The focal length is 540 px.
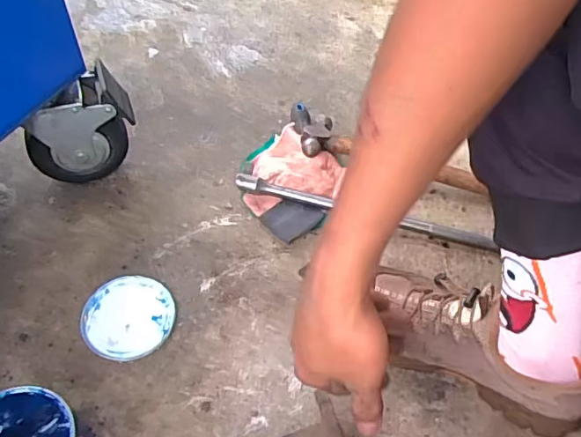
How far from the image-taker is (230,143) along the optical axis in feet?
2.62

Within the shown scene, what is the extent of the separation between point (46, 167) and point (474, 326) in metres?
0.55

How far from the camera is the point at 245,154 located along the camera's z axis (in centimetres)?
78.4

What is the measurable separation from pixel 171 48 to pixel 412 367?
65.7 cm

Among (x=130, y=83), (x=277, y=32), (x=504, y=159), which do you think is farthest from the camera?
(x=277, y=32)

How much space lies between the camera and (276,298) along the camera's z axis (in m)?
0.64

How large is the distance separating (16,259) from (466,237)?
56.3 cm

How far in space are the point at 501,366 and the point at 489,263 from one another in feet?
0.66

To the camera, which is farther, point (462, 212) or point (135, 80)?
point (135, 80)

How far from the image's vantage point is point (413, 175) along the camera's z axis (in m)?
0.30

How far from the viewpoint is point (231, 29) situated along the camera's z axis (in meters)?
0.97

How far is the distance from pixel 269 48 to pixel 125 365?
591mm

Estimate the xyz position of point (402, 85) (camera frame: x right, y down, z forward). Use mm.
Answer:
(58, -69, 278)

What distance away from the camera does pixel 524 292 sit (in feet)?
1.55

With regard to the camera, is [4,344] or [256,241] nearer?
[4,344]

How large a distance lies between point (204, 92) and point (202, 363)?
455mm

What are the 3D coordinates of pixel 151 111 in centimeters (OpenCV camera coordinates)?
(-21.4, -16.5, 82.8)

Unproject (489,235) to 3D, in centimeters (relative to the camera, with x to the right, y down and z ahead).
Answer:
(26.2, 2.3, 71.0)

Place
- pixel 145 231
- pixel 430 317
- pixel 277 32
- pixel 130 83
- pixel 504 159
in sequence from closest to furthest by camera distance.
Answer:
pixel 504 159
pixel 430 317
pixel 145 231
pixel 130 83
pixel 277 32

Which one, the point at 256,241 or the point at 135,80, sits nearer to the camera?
the point at 256,241

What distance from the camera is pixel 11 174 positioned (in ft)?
2.43

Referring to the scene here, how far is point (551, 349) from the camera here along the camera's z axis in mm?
476

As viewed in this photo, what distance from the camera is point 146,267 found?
0.66 metres
